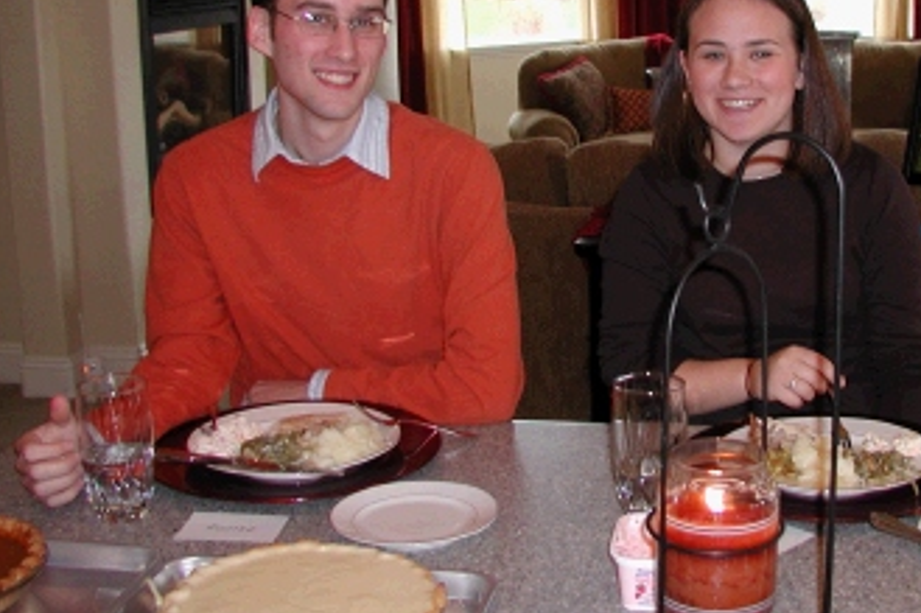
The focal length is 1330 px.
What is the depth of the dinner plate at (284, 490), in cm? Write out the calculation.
Edge pixels: (159, 462), (431, 460)
Actual size ≈ 31.2 cm
Apparent size = √((431 - 159)² + (462 - 460)²) = 272 px
Depth = focal length × actual size / apparent size = 1330 × 31.2 / 272 = 152.6 cm
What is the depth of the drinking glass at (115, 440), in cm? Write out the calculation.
Edge pixels: (100, 361), (119, 521)
Actual size ≈ 17.6 cm
Apparent size = √((119 - 100)² + (521 - 361)²) = 161 px
Depth = focal length × actual size / apparent size = 1330 × 17.6 / 161 = 145.4 cm
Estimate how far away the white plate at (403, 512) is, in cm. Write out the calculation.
Edge pixels: (330, 523), (498, 509)
Actual size ≈ 18.4 cm
Apparent size = √((498 - 330)² + (523 - 509)²) = 169 px
Depth = focal length × actual size / apparent size = 1330 × 18.4 / 169 = 144.8 cm
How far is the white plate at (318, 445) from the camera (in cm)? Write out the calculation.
Edge pixels: (185, 443), (398, 443)
Actual size ≈ 26.4 cm
Apparent size = 398 - 185 = 213 px
Depth = focal length × actual size / apparent size = 1330 × 26.4 / 213 = 164.8 cm
